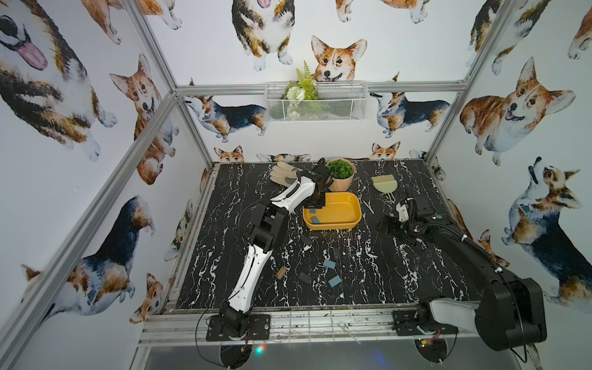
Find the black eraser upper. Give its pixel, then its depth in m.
(305, 239), 0.960 m
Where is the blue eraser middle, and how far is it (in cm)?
(328, 263), 89.1 cm
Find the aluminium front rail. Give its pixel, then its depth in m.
(181, 328), 0.764 m
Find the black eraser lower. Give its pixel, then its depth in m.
(303, 276), 0.856 m
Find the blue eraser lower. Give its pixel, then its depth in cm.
(336, 280), 84.9 cm
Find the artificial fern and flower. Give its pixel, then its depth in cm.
(302, 92), 83.3 cm
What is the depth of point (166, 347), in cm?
72.7
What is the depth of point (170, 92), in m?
0.915
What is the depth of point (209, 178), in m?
1.240
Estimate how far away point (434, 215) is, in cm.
63.1
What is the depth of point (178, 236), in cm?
97.7
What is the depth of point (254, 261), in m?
0.641
